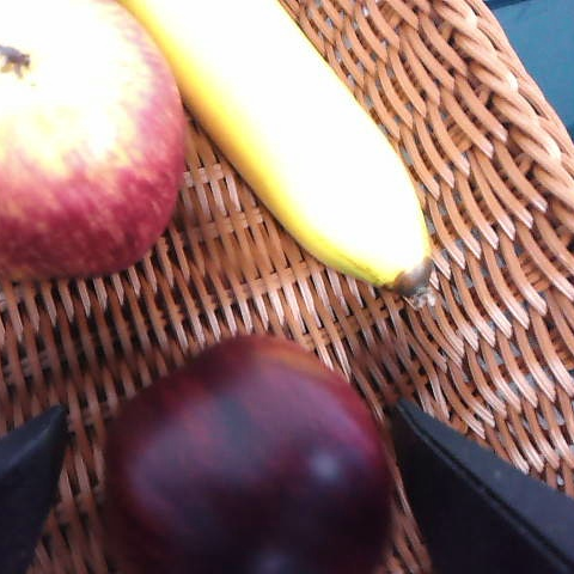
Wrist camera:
Relative to where the hand is now, is the banana at (274, 107) left or right?
[A] left
[B] right
B
